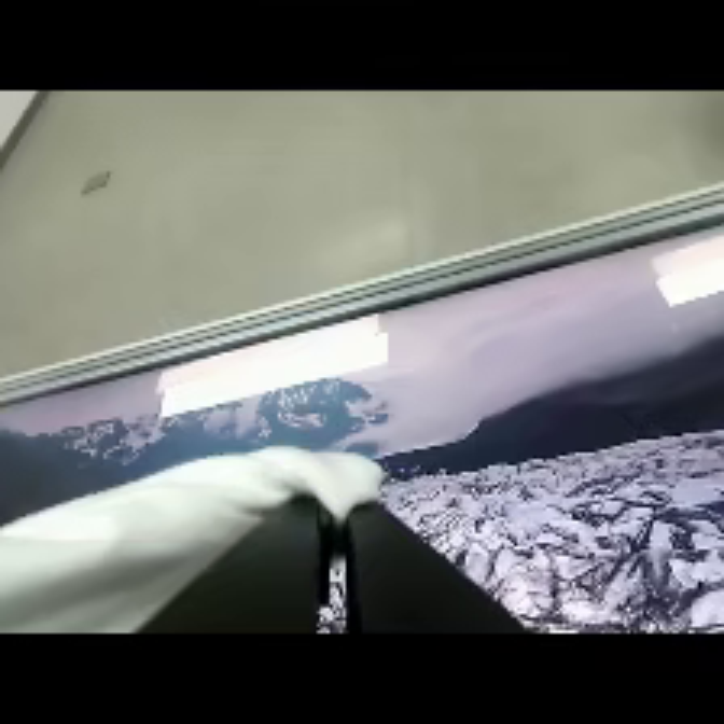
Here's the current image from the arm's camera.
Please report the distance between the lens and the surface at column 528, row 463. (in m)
The depth is 0.832 metres.

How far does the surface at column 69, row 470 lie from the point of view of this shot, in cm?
I'd say 104.8 centimetres.

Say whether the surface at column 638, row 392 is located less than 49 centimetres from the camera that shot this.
nope

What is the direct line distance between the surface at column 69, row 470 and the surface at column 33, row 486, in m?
It comes to 0.055 metres.

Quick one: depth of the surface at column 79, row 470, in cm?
Looks like 104.1 centimetres.

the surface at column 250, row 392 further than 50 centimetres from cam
yep

